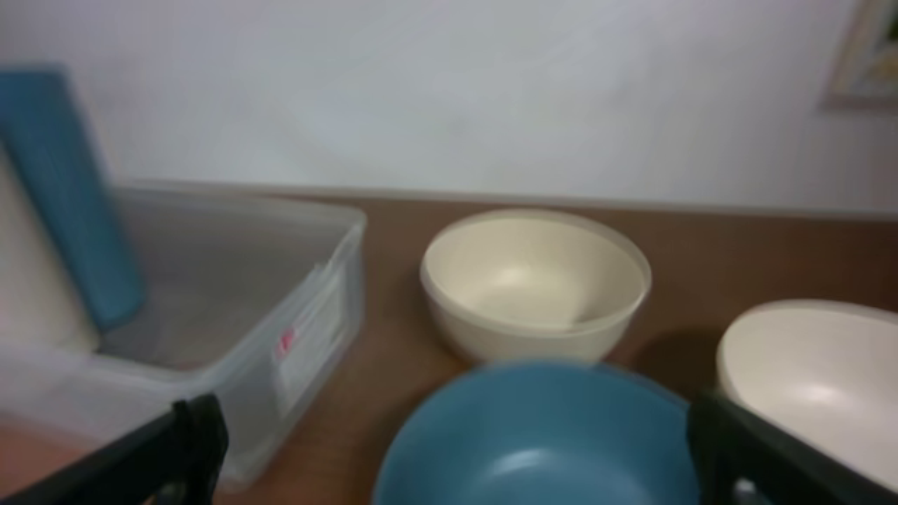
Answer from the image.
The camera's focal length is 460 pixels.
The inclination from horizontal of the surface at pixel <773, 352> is 71°.
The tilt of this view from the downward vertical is 59°.
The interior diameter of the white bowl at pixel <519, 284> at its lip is 15.9 cm.
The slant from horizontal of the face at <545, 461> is 30°.
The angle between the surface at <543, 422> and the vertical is 24°.
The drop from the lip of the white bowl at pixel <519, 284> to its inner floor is 6.5 cm.
